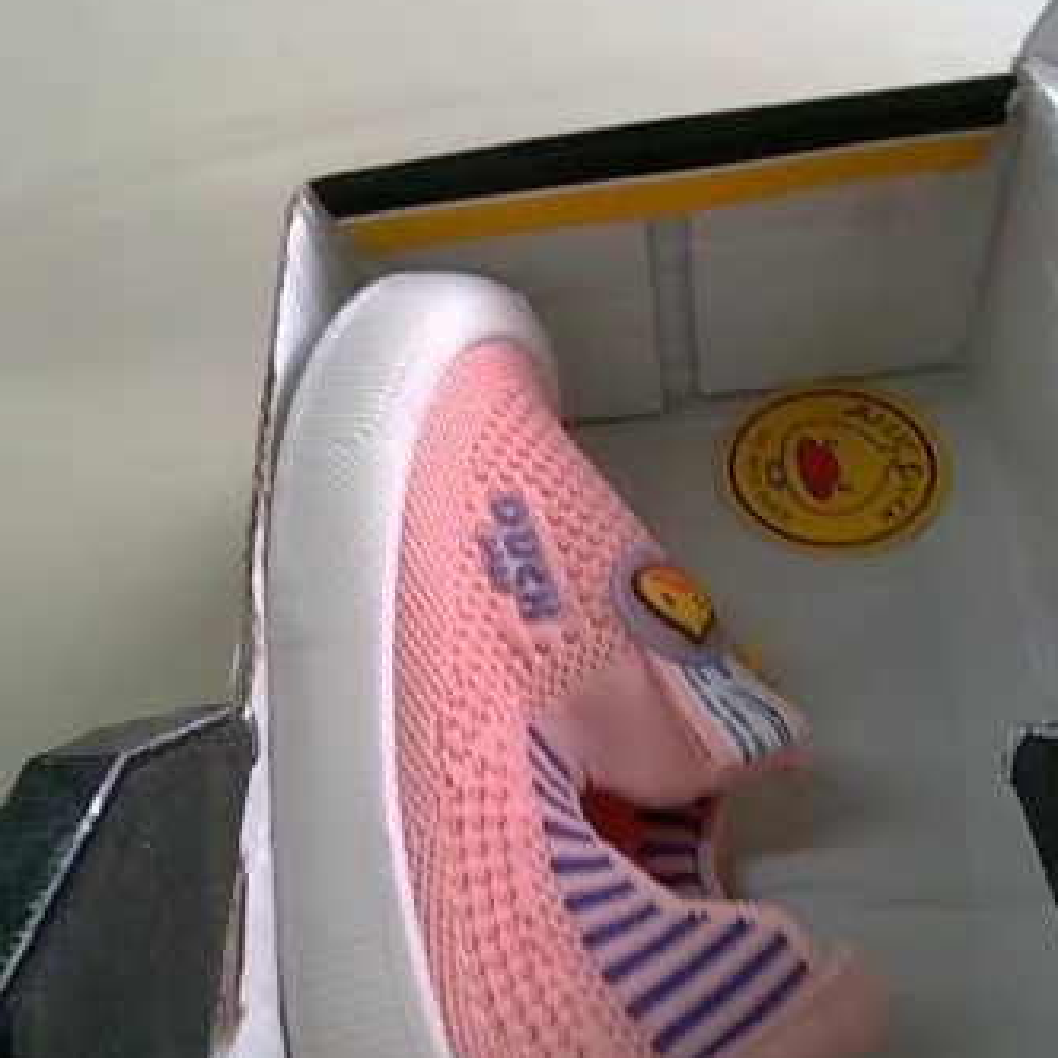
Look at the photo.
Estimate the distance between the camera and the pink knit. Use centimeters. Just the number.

17.0

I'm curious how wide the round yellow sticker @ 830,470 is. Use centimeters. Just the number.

4.5

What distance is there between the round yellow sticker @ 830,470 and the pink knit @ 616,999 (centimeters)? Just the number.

13.2

